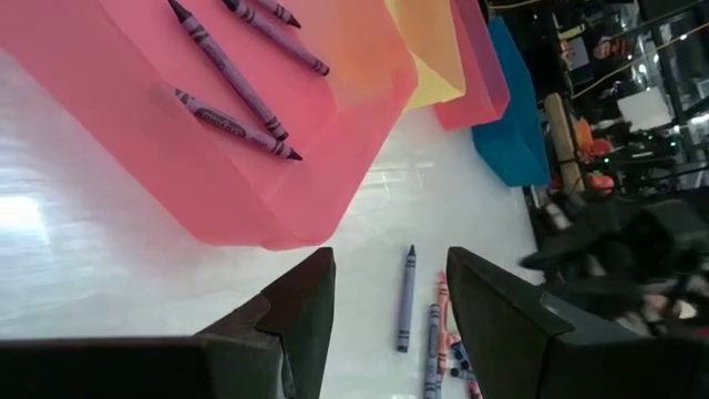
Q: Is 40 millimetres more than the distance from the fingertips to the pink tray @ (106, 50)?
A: No.
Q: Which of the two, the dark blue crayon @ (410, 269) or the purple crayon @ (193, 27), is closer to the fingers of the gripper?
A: The purple crayon.
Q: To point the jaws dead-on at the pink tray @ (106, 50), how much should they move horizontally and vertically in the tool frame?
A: Left: 85 millimetres, up: 62 millimetres.
